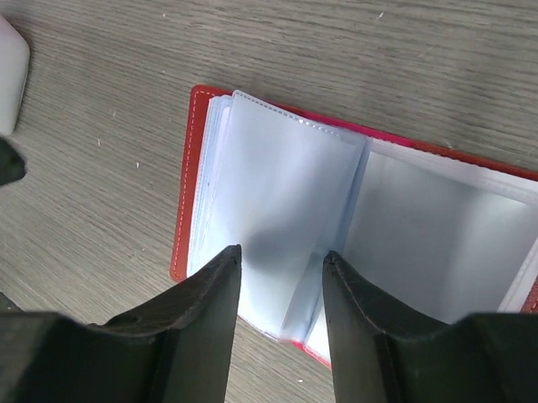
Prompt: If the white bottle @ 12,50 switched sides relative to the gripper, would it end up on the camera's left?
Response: no

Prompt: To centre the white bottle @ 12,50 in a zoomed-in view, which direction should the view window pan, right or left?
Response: left

